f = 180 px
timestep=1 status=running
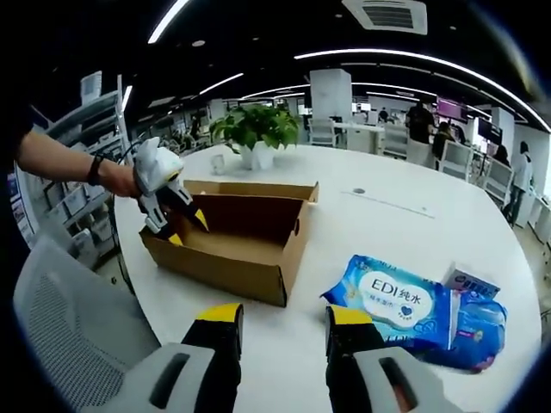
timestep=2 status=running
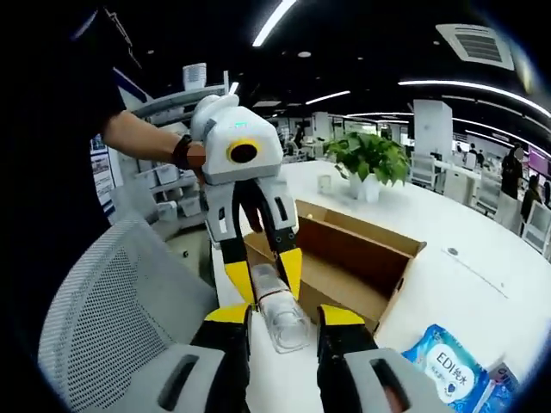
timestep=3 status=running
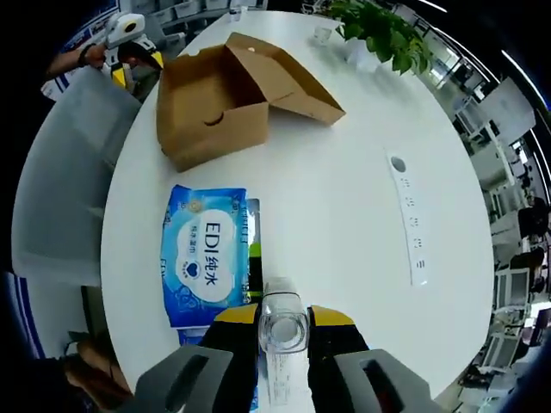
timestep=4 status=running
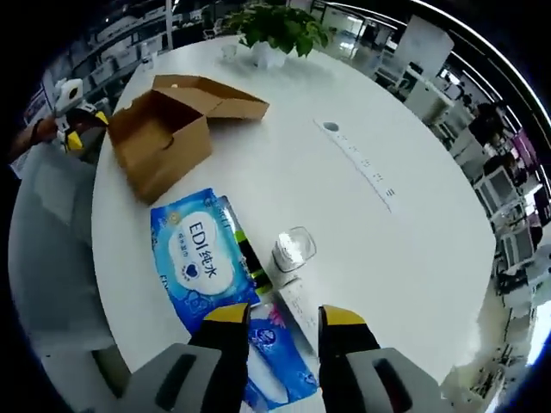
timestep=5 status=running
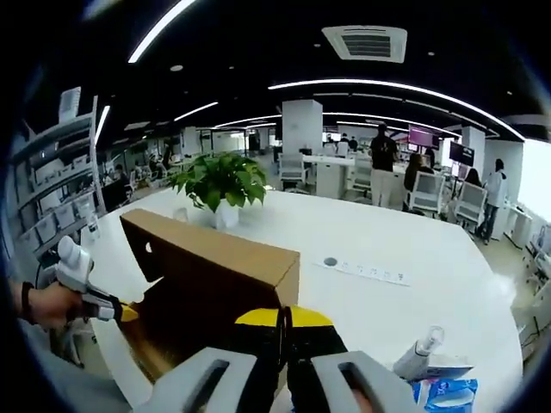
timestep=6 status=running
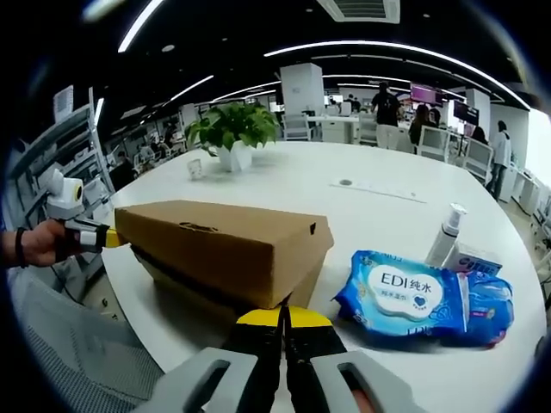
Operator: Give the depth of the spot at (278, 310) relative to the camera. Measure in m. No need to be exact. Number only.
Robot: 0.10
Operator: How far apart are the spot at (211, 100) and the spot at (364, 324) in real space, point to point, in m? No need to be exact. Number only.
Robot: 6.96
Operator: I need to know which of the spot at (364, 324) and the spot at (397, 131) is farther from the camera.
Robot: spot at (397, 131)
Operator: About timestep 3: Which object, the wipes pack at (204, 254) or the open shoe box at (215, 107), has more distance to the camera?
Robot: open shoe box
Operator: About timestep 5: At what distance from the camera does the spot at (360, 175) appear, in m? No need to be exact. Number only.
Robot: 2.87
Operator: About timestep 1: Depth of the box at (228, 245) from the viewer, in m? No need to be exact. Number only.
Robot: 0.35
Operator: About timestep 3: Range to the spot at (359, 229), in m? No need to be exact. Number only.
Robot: 0.27
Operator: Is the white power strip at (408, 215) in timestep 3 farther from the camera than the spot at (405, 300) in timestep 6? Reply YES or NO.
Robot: YES.
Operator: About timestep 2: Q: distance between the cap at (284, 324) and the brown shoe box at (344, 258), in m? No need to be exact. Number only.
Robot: 0.30
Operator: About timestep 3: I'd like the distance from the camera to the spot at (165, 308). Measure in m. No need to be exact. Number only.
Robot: 0.16
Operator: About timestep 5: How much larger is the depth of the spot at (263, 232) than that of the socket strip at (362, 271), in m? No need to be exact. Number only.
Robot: 0.22
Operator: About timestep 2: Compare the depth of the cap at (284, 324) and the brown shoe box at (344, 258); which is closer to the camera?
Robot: cap
